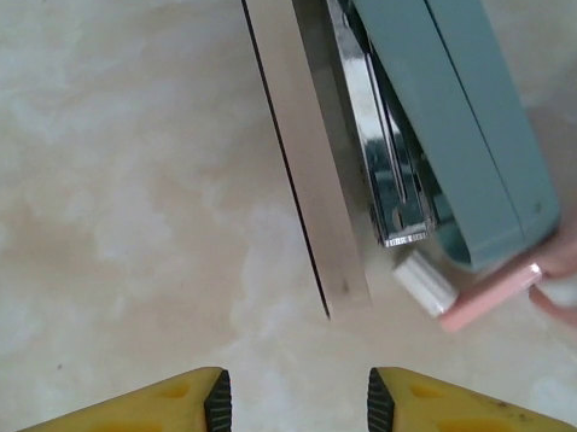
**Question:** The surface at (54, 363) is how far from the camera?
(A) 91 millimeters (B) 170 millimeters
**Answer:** B

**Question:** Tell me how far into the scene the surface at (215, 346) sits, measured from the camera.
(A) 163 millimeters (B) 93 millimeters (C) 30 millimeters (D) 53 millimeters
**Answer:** A

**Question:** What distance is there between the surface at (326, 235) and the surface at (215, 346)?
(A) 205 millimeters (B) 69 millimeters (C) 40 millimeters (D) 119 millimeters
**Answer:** B

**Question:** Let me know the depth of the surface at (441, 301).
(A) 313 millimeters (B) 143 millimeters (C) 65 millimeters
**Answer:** B

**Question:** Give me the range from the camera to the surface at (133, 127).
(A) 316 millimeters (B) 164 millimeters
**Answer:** B

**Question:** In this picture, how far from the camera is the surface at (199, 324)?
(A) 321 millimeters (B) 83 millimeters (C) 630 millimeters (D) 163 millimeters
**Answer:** D

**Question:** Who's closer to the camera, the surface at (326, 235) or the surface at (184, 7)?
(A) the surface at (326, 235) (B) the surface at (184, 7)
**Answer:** A

